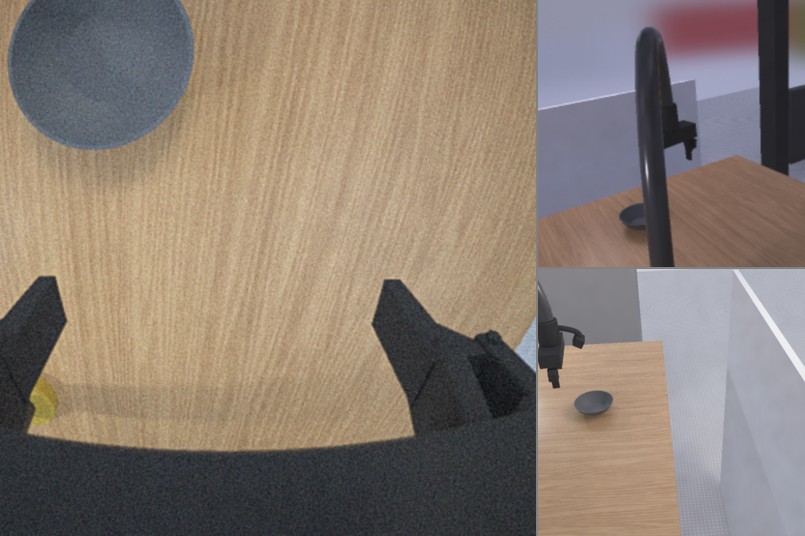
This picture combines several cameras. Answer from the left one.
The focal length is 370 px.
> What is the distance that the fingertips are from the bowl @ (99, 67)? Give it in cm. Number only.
20.0
